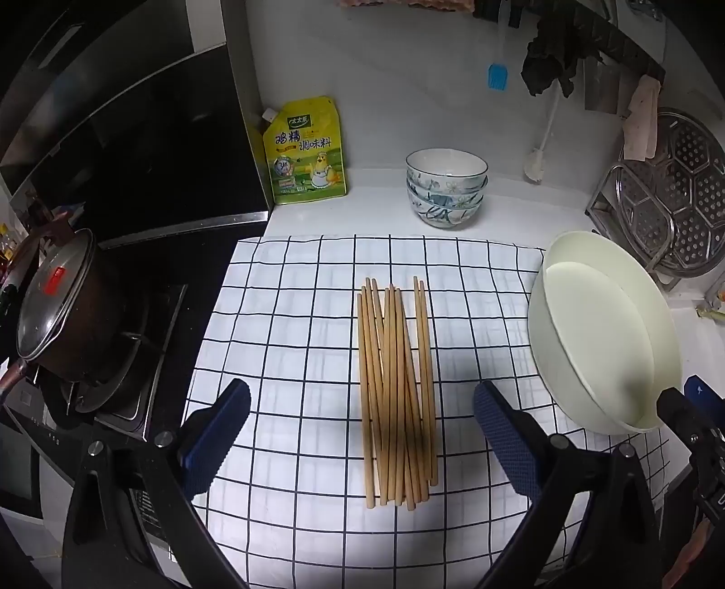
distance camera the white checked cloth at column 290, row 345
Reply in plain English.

The white checked cloth at column 290, row 345 appears at a camera distance of 29.9 cm.

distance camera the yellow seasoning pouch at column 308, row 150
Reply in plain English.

The yellow seasoning pouch at column 308, row 150 appears at a camera distance of 38.7 cm.

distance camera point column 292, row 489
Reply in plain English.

Point column 292, row 489 appears at a camera distance of 21.4 cm.

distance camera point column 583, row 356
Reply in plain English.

Point column 583, row 356 appears at a camera distance of 25.3 cm.

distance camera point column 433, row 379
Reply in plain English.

Point column 433, row 379 appears at a camera distance of 27.5 cm.

